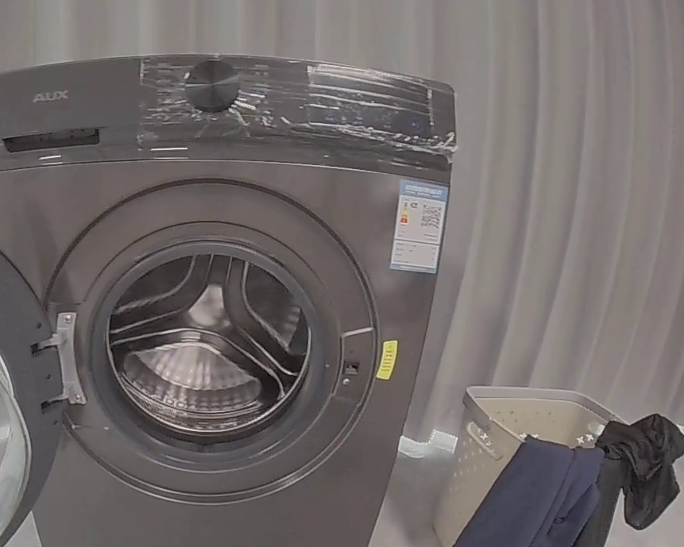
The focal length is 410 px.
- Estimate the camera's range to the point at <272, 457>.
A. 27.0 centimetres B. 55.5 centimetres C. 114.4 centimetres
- B
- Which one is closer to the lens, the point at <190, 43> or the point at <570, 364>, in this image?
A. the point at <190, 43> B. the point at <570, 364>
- A
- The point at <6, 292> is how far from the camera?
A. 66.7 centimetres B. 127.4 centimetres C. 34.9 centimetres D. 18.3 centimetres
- C
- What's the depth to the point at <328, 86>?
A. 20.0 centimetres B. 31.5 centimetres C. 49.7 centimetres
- C
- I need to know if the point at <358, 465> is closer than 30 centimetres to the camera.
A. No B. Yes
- A
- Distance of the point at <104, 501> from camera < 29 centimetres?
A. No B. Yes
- A
